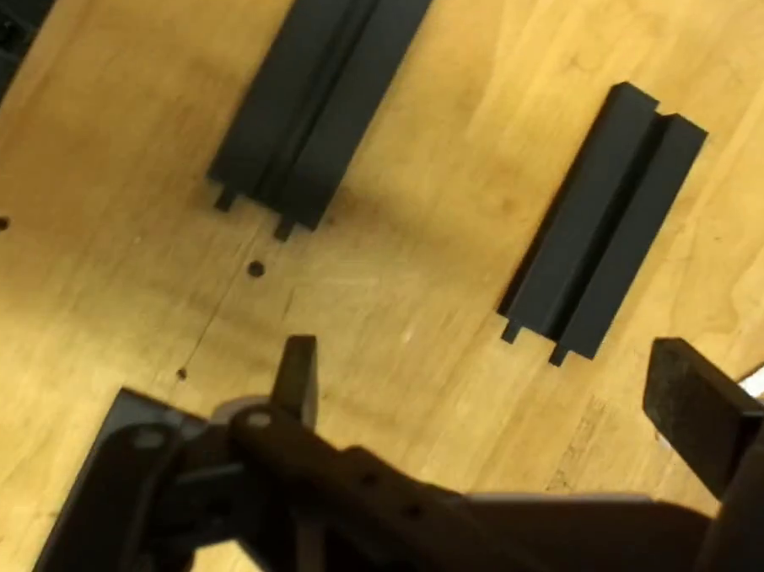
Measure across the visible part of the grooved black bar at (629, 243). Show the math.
Physical size ≈ 15.3 cm
Opposite edges: (578, 352), (687, 120)
Size in the image = √((687 - 578)² + (352 - 120)²) = 256 px
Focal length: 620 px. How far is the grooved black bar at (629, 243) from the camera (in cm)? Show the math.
Distance = focal length × physical size / size in the image = 620 × 15.3 / 256 = 37.1 cm
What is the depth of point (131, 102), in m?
0.324
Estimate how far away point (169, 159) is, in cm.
33.1
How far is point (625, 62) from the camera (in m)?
0.370
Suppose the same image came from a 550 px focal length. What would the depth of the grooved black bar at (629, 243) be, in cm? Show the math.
Distance = focal length × physical size / size in the image = 550 × 15.3 / 256 = 32.9 cm
